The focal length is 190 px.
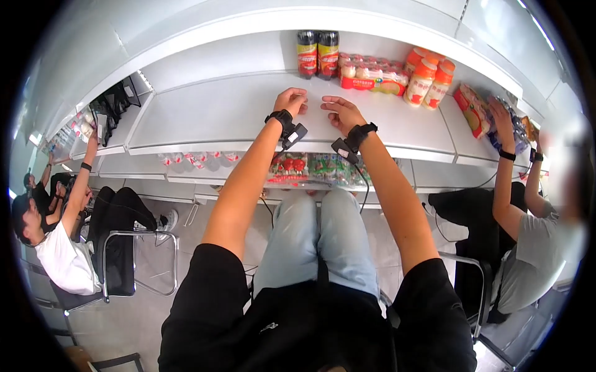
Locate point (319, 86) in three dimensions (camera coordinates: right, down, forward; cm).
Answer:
(6.1, -31.7, 58.6)

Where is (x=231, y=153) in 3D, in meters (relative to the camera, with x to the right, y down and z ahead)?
(-0.254, -0.097, 0.655)

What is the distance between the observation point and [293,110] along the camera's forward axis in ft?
1.440

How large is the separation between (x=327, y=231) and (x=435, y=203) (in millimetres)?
668

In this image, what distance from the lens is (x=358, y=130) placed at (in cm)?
38.6

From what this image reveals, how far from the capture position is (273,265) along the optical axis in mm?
513

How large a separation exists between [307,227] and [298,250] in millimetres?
87

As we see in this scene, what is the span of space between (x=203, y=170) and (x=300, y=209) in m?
0.495

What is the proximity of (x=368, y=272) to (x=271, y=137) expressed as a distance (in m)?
0.477

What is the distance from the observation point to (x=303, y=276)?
47.1 centimetres

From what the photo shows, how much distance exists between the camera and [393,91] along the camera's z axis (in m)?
0.518

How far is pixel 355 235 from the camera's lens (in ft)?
1.820

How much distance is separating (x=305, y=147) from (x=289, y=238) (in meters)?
0.279

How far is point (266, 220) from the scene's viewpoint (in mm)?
1112

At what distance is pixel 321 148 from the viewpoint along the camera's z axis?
0.472m

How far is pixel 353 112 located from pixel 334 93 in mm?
213

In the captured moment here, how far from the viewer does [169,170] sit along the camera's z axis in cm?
78.4

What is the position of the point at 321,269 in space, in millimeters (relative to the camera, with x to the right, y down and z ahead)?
(58, 253, 500)
